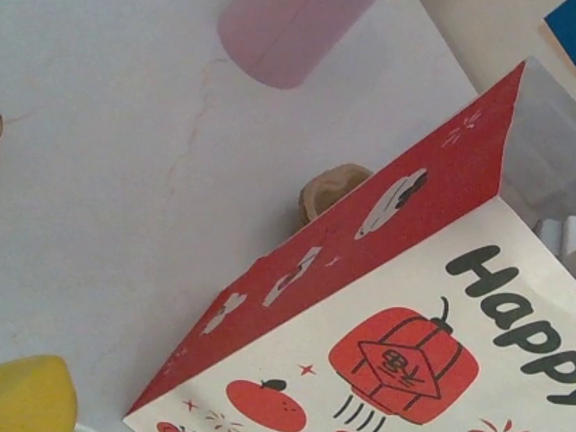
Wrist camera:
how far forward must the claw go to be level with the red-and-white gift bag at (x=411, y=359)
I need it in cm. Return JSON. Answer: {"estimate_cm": 7.5}
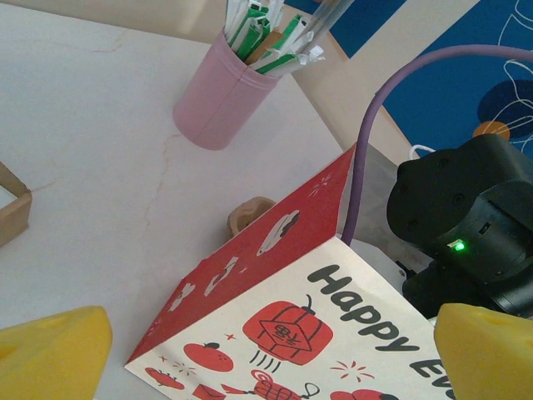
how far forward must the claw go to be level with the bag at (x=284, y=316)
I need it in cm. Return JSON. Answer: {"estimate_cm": 6.7}
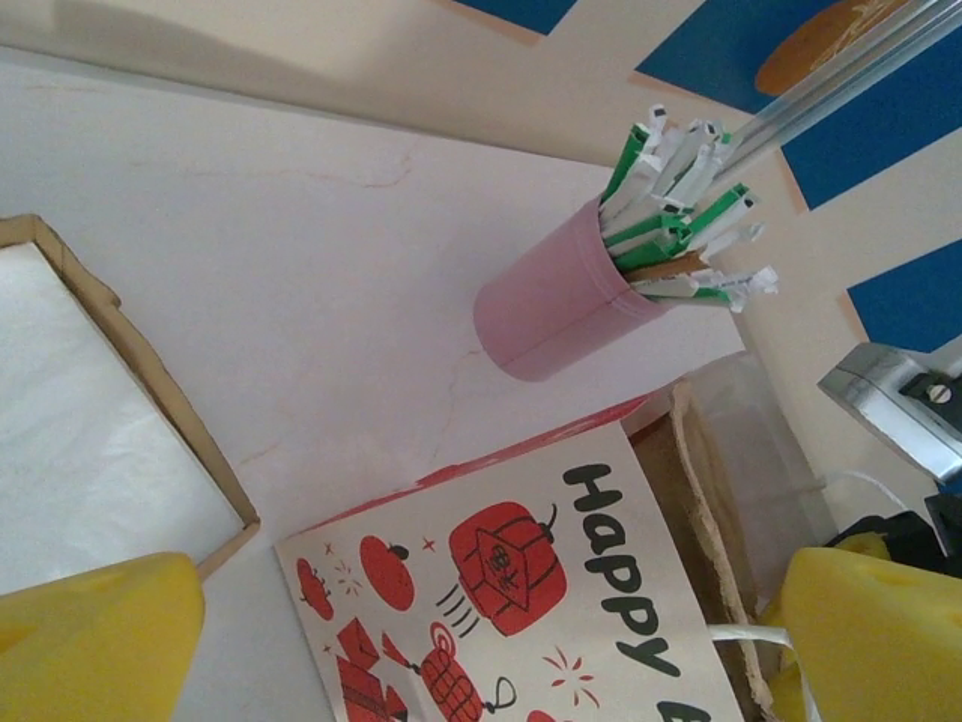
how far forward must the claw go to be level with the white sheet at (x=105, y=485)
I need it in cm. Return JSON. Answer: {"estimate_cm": 17.9}
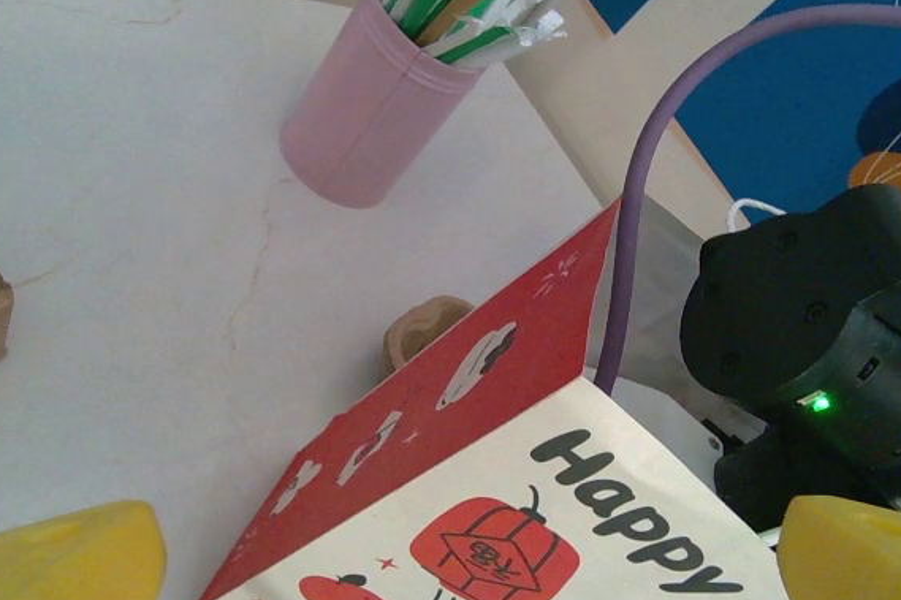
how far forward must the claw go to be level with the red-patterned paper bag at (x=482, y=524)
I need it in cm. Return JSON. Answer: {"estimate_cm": 7.0}
